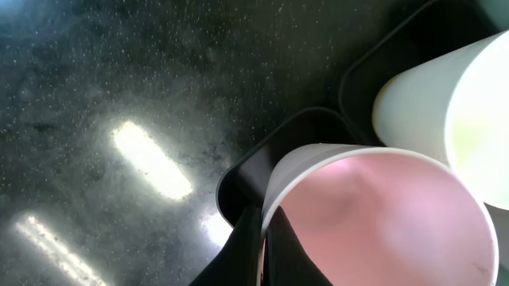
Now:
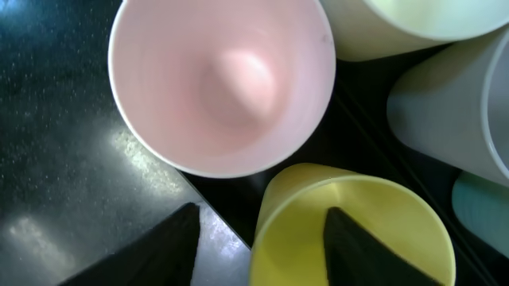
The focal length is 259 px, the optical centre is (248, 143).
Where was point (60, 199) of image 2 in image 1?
[141, 269]
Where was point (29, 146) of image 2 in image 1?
[112, 225]
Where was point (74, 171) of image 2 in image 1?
[153, 245]
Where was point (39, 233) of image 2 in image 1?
out of view
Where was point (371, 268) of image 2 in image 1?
on the gripper
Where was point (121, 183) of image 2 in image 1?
[195, 255]
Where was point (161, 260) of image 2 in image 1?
on the gripper
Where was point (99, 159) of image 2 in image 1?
[175, 235]
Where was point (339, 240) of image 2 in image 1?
on the gripper
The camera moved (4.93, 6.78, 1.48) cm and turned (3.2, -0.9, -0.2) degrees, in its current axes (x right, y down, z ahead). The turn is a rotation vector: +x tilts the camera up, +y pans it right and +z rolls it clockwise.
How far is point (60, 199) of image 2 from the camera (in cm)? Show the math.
Match in image 1: (141, 269)
Lens distortion: small
With the camera's turn undone = (141, 269) rotated by (-3.2, 0.9, 0.2) degrees = (142, 286)
Shift in y = 286 - 199 = 87 px
Pixels from centre = 286 - 143 = 143 px
Depth = (focal length * move down - pixels from centre * move ahead) / shift = (259 * 6.78 - 143 * 1.48) / 87 = (1756.02 - 211.64) / 87 = 1544.38 / 87 = 17.8 cm
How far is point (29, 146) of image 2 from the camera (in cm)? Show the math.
Match in image 1: (112, 225)
Lens distortion: small
With the camera's turn undone = (112, 225) rotated by (-3.2, 0.9, 0.2) degrees = (114, 240)
Shift in y = 240 - 146 = 94 px
Pixels from centre = 240 - 143 = 97 px
Depth = (focal length * move down - pixels from centre * move ahead) / shift = (259 * 6.78 - 97 * 1.48) / 94 = (1756.02 - 143.56) / 94 = 1612.46 / 94 = 17.2 cm
